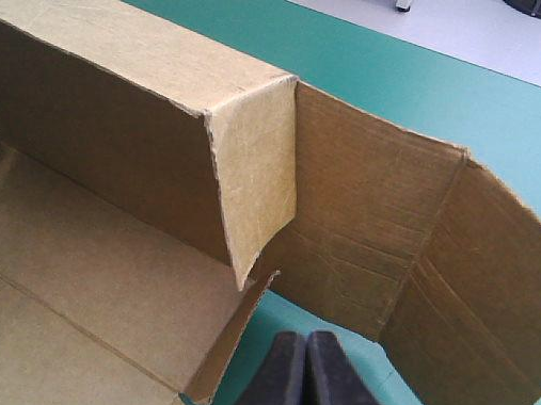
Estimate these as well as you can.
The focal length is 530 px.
The range from the camera to the box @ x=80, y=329 is 399 mm.
The arm's lateral step to align the jaws with the box is 166 mm to the left.
